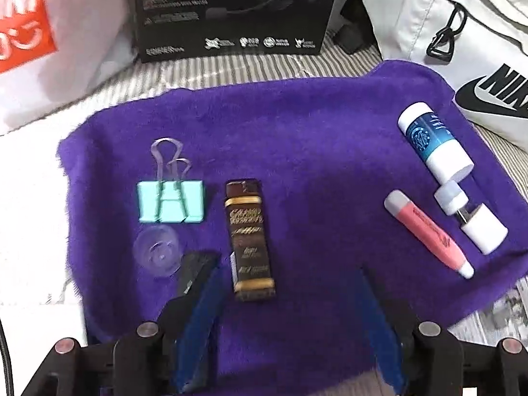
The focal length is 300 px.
Prompt: The purple towel near x=317, y=131 is how far from the teal binder clip near x=171, y=201?
Response: approx. 5.3 inches

Prompt: Please compute the straight-line distance between the brown lighter near x=249, y=242 and the small white USB light near x=469, y=215.
Response: approx. 6.7 inches

Prompt: I want to know how far the white waist bag near x=500, y=53 is from the pink highlighter near x=428, y=232.
Response: approx. 8.8 inches

